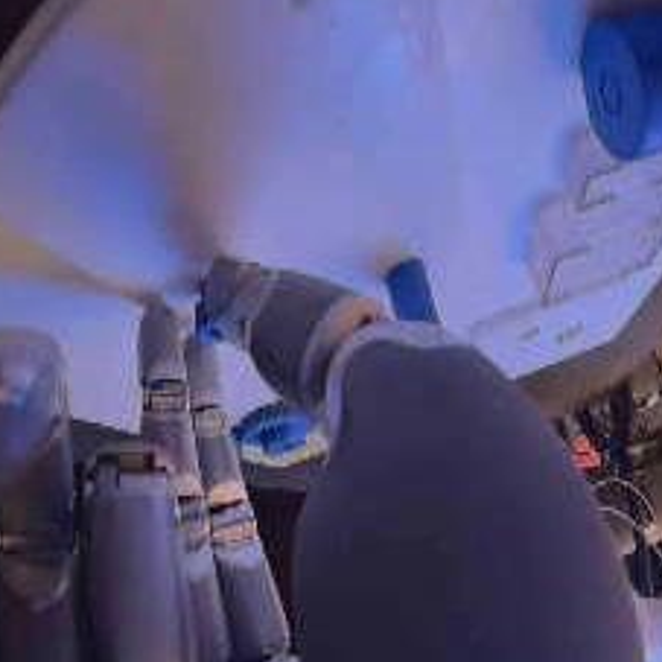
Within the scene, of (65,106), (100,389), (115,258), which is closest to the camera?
(65,106)

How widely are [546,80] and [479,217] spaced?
0.180ft

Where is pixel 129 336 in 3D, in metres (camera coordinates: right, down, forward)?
(-0.081, -0.001, 0.146)

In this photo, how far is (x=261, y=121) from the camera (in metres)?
0.095

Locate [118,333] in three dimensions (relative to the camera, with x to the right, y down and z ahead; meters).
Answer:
(-0.083, -0.002, 0.141)

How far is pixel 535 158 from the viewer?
0.132 metres

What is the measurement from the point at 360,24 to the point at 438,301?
0.135 meters

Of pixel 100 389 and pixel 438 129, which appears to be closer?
pixel 438 129

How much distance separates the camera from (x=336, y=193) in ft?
0.397

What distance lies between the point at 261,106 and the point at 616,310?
315 millimetres

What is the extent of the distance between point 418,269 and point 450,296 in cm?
6.0

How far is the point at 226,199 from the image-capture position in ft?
0.360

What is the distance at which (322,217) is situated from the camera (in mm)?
127

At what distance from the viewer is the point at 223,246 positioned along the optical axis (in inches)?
4.85

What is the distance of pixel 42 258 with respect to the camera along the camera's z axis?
99 mm

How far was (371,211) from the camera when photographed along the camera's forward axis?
132 mm

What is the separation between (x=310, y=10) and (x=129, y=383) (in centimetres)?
15.8

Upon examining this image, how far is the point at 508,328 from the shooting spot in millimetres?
239

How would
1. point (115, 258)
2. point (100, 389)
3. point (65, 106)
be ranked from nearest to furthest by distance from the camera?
point (65, 106), point (115, 258), point (100, 389)

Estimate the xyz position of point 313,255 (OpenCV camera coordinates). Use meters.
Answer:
(-0.006, -0.022, 0.140)

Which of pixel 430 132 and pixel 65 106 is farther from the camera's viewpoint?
pixel 430 132

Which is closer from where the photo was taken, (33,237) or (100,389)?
(33,237)

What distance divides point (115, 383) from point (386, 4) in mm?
170
